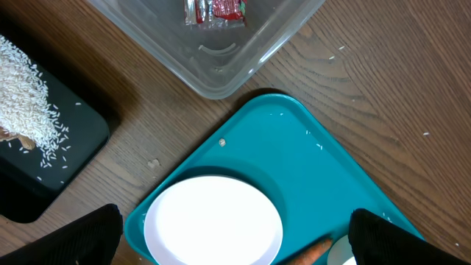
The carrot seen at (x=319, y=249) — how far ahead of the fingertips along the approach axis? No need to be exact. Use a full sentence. Along where the gripper points, the separation between its tips and the carrot seen at (x=319, y=249) is 16 centimetres.
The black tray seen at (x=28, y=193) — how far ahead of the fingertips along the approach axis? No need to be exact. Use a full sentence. Along where the gripper points, the separation between its tips and the black tray seen at (x=28, y=193) is 18 centimetres.
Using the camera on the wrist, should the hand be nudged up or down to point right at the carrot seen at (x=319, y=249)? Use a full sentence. To face the carrot seen at (x=319, y=249) head-on, the arm should shift in its camera frame down.
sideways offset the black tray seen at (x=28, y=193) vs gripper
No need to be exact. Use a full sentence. The horizontal offset in the image from the tool tip to the black tray seen at (x=28, y=193) is 28 centimetres to the left.
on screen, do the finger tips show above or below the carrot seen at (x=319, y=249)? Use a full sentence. The finger tips appear above the carrot seen at (x=319, y=249) in the frame.
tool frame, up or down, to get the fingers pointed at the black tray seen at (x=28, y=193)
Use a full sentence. For pointing at the black tray seen at (x=28, y=193), the required vertical shift in the gripper's frame is down.
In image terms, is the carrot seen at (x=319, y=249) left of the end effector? no
